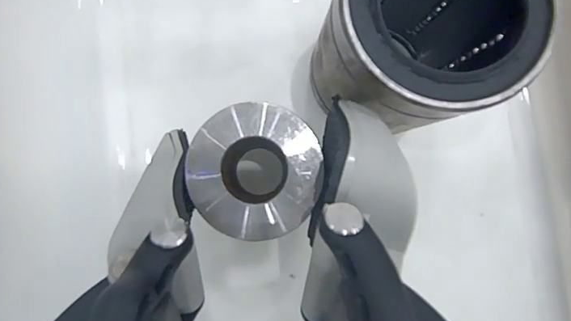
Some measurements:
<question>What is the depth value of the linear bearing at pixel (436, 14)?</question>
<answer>12.0 cm</answer>
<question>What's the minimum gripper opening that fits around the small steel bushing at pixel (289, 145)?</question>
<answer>3.7 cm</answer>
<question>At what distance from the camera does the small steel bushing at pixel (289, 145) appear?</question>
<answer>10.6 cm</answer>
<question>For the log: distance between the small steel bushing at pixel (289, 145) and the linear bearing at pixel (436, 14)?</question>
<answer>6.4 cm</answer>
